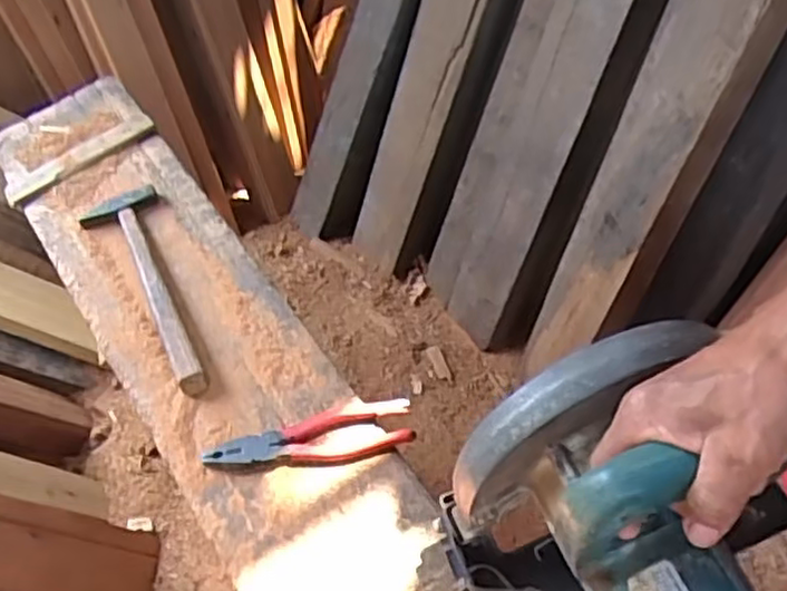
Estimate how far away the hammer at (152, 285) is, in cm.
81.6
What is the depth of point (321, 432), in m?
0.691
